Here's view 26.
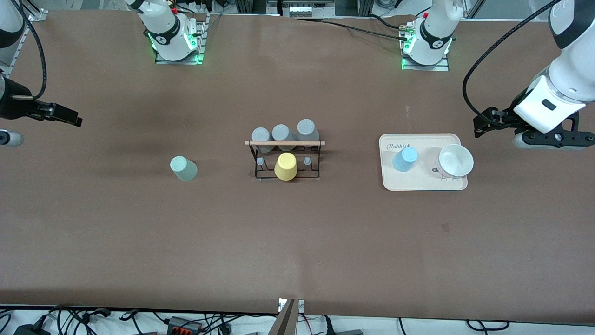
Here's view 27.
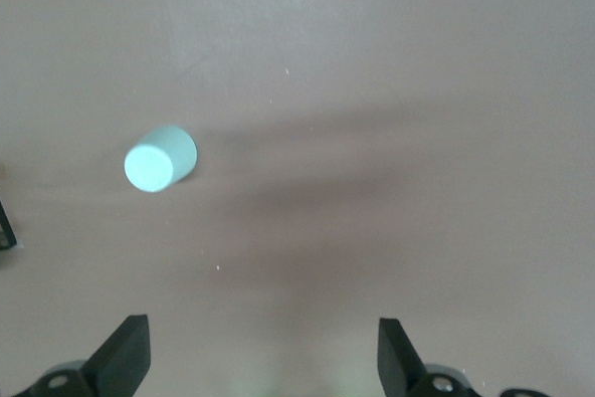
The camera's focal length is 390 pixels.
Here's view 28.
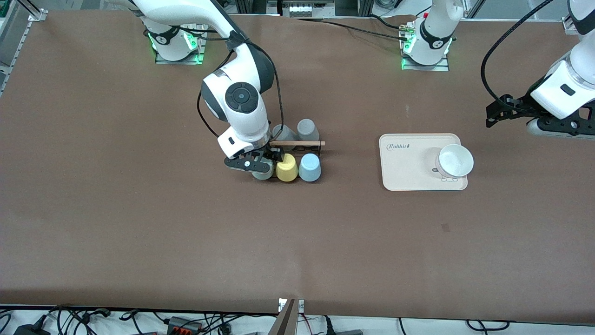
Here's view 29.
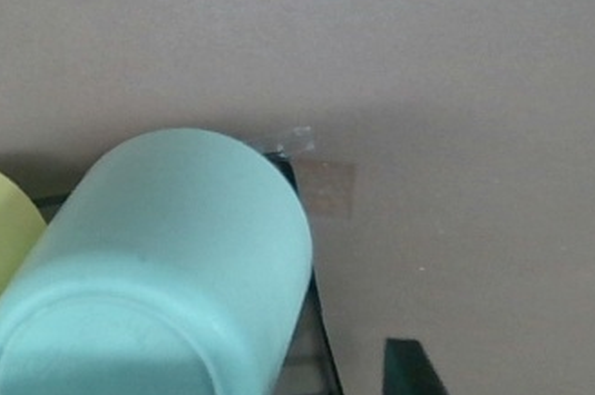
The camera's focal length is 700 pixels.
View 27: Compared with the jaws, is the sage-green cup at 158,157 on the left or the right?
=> Left
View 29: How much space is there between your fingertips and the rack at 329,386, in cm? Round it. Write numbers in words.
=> Fifteen centimetres
